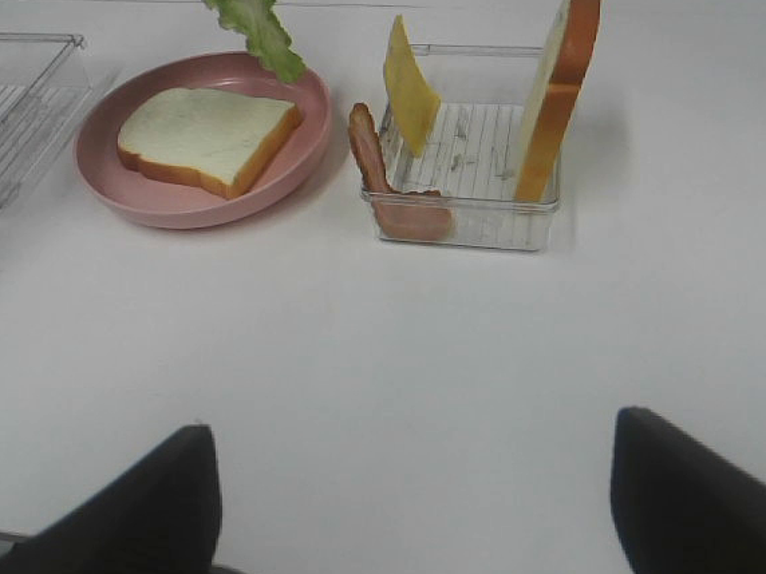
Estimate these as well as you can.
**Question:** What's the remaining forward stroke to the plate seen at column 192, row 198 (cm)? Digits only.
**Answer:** 41

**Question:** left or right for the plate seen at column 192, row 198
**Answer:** left

